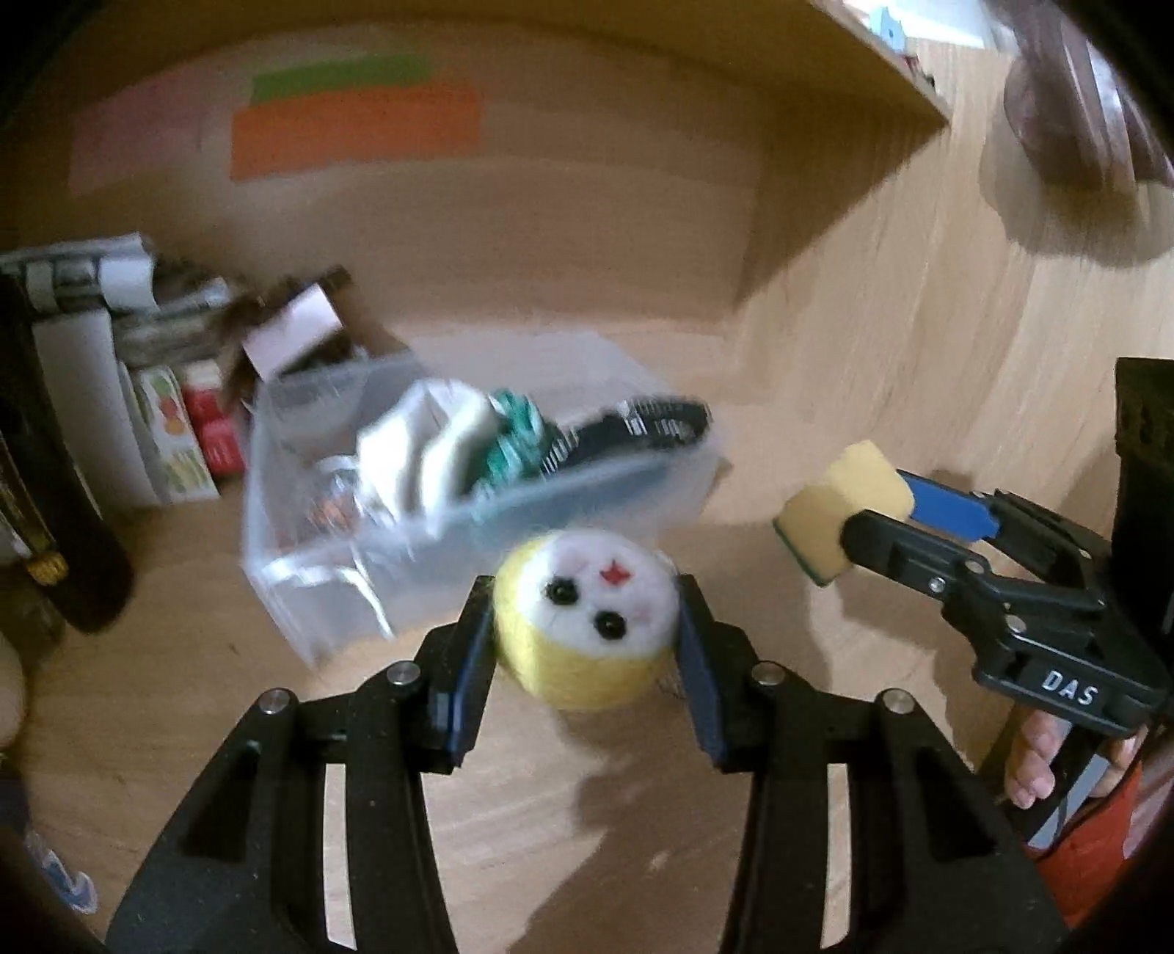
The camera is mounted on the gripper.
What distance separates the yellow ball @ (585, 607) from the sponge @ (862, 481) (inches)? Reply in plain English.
From the yellow ball @ (585, 607) to the sponge @ (862, 481) it is 4.9 inches.
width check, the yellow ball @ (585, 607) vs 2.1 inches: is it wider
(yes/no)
no
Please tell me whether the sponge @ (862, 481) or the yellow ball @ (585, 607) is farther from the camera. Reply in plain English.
Of the sponge @ (862, 481) and the yellow ball @ (585, 607), the one farther from the camera is the sponge.
